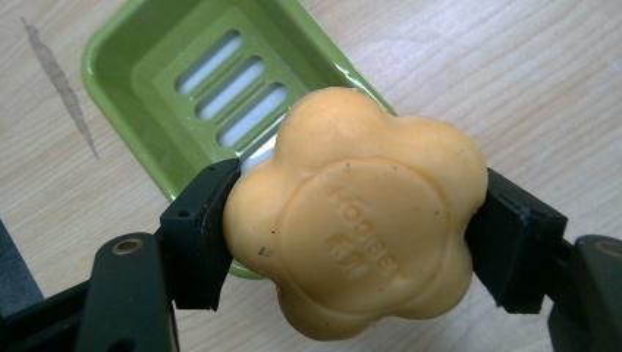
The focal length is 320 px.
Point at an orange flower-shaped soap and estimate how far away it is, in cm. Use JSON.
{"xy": [348, 211], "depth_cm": 6.6}
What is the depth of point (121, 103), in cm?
14.5
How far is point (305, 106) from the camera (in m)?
0.070
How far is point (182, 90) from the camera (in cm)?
16.2
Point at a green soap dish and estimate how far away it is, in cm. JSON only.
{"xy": [201, 66], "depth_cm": 16.0}
